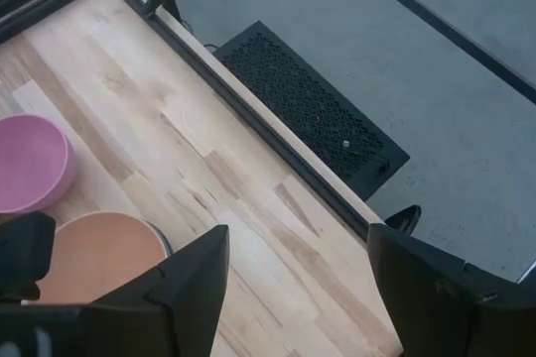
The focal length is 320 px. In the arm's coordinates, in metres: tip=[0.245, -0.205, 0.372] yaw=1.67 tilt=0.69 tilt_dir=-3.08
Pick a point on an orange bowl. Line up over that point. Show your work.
Orange bowl: at (109, 247)
Where the gripper would land: (267, 276)
Gap right in the picture ≈ -0.231 m
Gap up in the picture ≈ 0.039 m
Picture right, in the arm's axes = (cos(yaw), sin(yaw)) = (cos(1.67), sin(1.67)) = (-0.099, 0.995)
Picture up, in the arm's axes = (-sin(yaw), cos(yaw)) = (-0.995, -0.099)
Move = gap right * picture right + gap up * picture up = -0.231 * (-0.099, 0.995) + 0.039 * (-0.995, -0.099) = (-0.016, -0.234) m
Target = tip + move = (0.245, -0.205) + (-0.016, -0.234) = (0.229, -0.439) m
Distance to move = sqrt((-0.016)^2 + (-0.234)^2) = 0.235 m
Lined up already (within 0.02 m)? 0.235 >= 0.02, so no
